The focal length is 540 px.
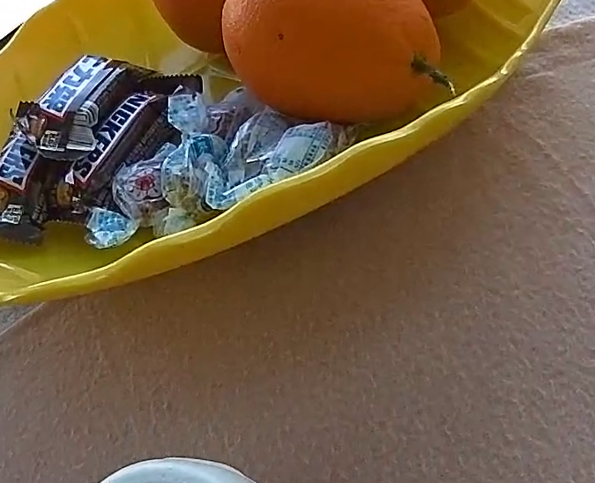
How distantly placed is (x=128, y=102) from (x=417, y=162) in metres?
0.122

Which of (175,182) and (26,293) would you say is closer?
(26,293)

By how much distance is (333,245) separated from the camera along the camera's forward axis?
185mm

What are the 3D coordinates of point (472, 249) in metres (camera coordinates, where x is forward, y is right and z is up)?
(0.172, 0.056, 0.000)

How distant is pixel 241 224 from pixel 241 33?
0.078 m

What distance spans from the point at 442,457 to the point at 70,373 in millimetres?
135

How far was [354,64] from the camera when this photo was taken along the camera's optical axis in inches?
6.61

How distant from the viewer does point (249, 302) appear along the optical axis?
0.596ft

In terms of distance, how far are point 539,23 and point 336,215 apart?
0.355 ft

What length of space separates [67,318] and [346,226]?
0.112m

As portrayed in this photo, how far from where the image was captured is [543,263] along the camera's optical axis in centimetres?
16.3

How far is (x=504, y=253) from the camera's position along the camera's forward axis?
0.168m

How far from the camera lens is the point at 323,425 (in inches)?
6.01

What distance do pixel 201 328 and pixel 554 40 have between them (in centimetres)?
19.8

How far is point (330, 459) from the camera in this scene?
14.6 centimetres

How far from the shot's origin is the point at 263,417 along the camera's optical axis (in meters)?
0.158

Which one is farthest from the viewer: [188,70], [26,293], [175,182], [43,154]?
[188,70]

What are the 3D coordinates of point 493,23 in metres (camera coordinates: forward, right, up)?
(0.202, 0.079, 0.094)

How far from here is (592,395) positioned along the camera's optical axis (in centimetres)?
13.8

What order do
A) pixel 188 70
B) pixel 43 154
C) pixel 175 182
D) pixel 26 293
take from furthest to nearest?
pixel 188 70 > pixel 43 154 > pixel 175 182 > pixel 26 293

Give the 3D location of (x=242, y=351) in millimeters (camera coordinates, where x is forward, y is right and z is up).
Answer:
(173, -18, -35)

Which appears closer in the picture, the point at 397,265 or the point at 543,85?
the point at 397,265
